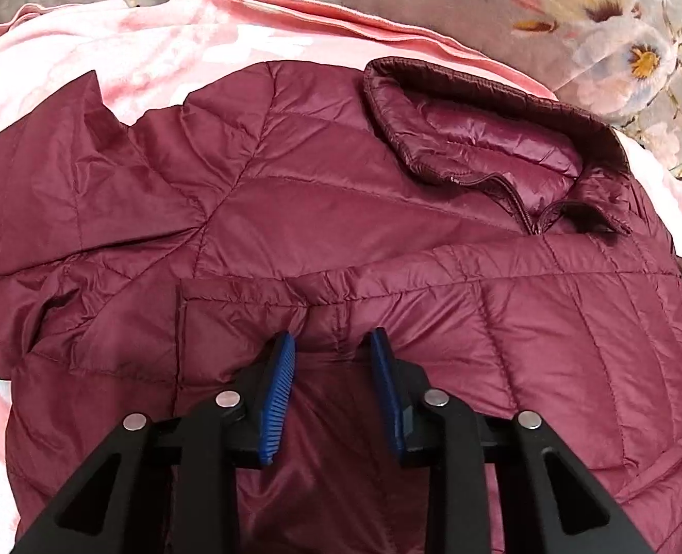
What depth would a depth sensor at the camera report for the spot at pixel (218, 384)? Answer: ~4.0 inches.
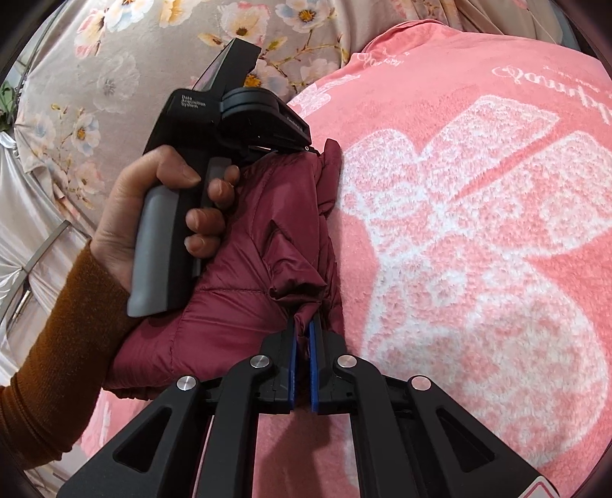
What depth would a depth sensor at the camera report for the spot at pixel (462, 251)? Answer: ~3.7 inches.
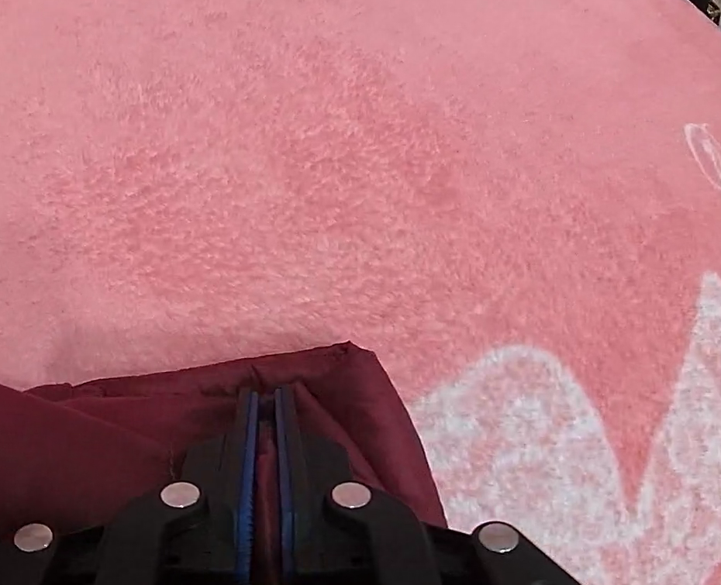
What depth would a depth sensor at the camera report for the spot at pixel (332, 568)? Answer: ~2.7 inches.
